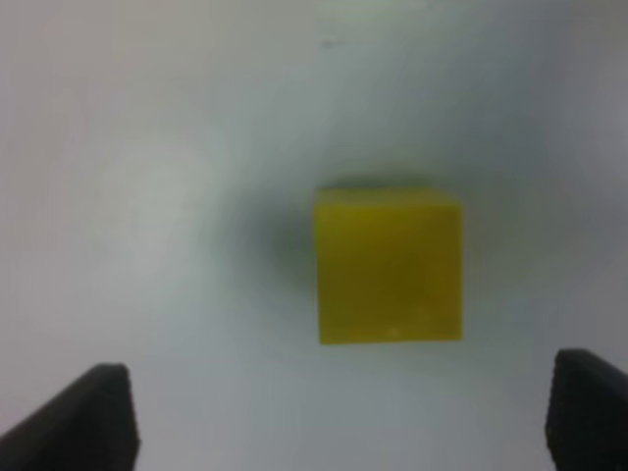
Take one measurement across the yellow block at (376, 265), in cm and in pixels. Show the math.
True size ≈ 3.7 cm
Edges: (318, 266), (461, 264)
Size in pixels = sqrt((461 - 318)^2 + (266 - 264)^2) = 143 px
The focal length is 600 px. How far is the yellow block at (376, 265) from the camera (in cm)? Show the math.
Depth = focal length * true size / size in pixels = 600 * 3.7 / 143 = 15.5 cm
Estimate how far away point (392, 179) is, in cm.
18.9
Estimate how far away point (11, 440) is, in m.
0.09
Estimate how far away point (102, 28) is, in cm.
18.0
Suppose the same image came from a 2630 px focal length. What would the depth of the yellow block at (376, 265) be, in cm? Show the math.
Depth = focal length * true size / size in pixels = 2630 * 3.7 / 143 = 68.0 cm
